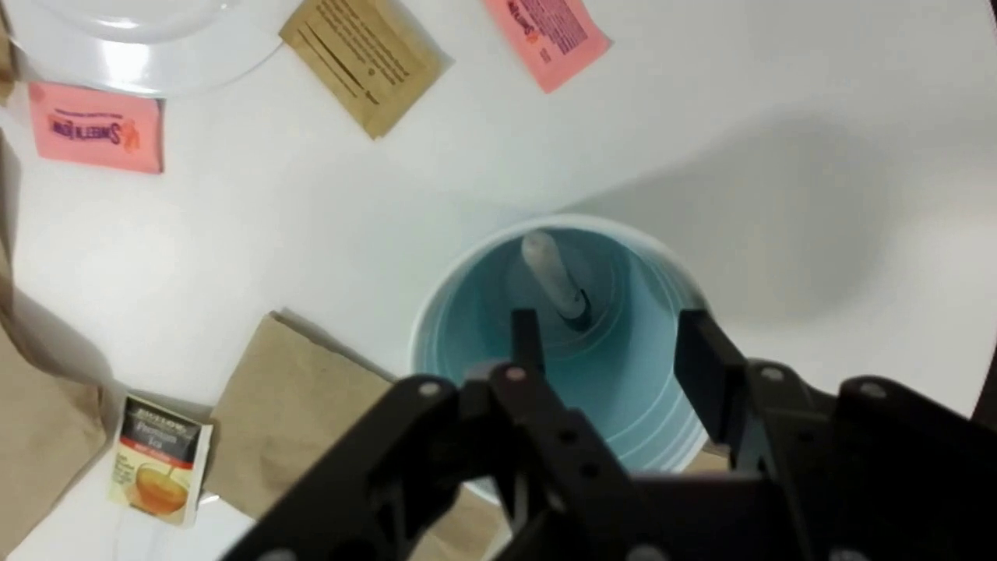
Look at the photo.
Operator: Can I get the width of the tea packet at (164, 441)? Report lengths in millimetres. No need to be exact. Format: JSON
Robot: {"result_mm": 49}
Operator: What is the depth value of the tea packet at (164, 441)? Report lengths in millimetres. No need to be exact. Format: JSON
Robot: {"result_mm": 297}
